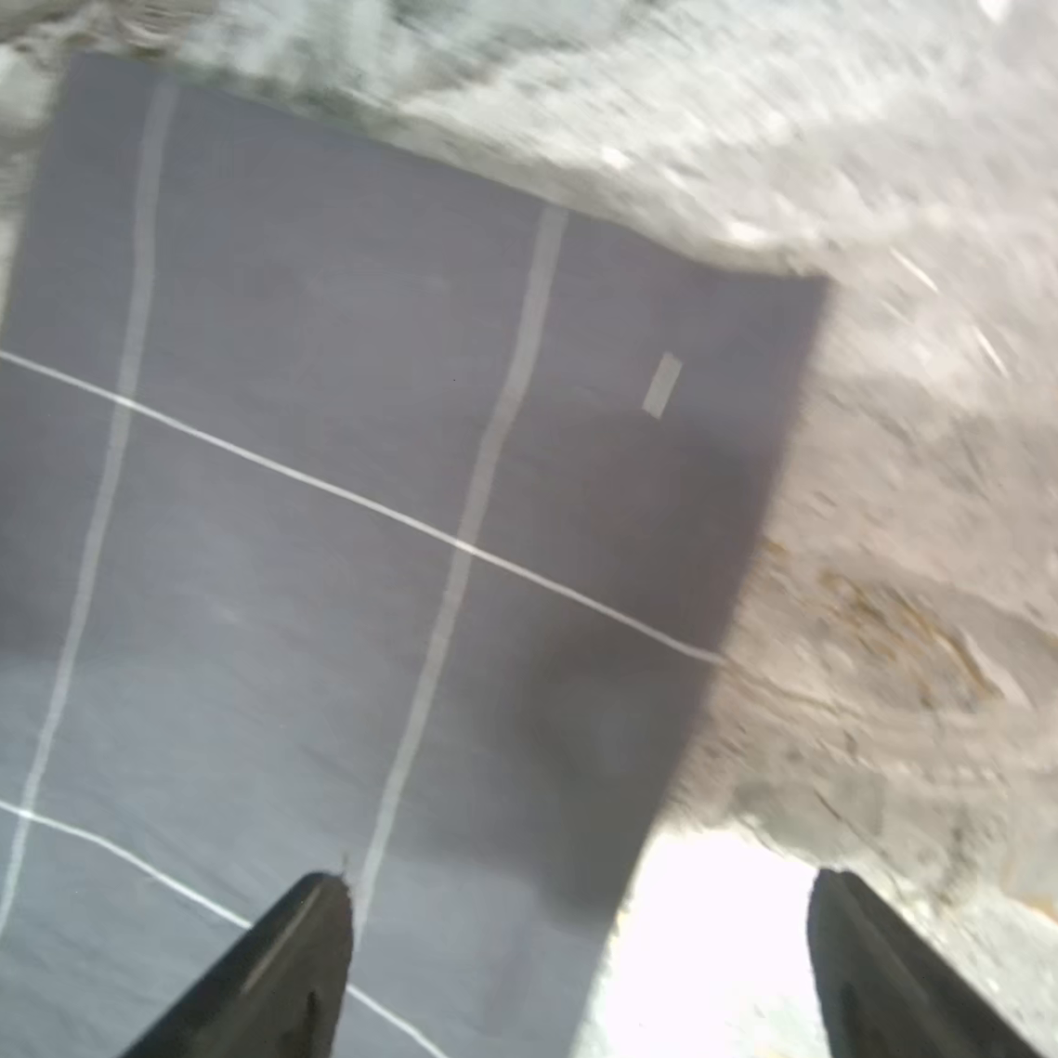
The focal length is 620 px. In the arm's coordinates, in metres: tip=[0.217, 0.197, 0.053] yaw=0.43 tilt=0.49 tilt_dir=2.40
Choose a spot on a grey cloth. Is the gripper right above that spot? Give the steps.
Grey cloth: pixel (189, 713)
Going straight down, the gripper lands at: (642, 792)
Error right in the image ≈ -0.111 m
Error up in the image ≈ 0.011 m
Image right, in the arm's axes = (cos(yaw), sin(yaw)) = (cos(0.43), sin(0.43)) = (0.909, 0.417)
Image up, in the arm's axes = (-sin(yaw), cos(yaw)) = (-0.417, 0.909)
Move = error right · image right + error up · image up = -0.111 · (0.909, 0.417) + 0.011 · (-0.417, 0.909) = (-0.105, -0.036) m
New position = tip + move = (0.217, 0.197) + (-0.105, -0.036) = (0.112, 0.161) m
Length of the move = √((-0.105)² + (-0.036)²) = 0.111 m
Lined up (within 0.02 m)? 0.111 ≥ 0.02, so no
